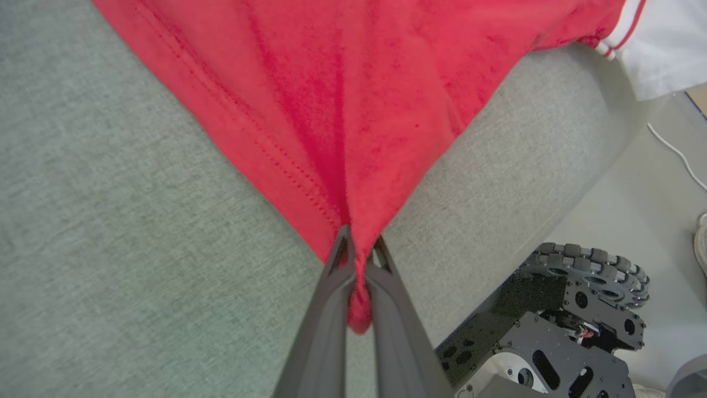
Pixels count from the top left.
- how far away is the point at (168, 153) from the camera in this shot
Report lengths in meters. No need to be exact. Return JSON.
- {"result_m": 0.09}
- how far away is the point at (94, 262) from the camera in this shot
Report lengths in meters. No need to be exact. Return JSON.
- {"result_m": 0.08}
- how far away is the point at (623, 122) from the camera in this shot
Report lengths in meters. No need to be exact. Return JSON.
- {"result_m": 0.19}
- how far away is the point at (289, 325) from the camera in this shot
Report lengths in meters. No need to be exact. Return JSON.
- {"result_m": 0.10}
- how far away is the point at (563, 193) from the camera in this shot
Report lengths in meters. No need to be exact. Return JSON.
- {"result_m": 0.16}
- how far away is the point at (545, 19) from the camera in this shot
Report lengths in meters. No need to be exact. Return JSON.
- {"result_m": 0.15}
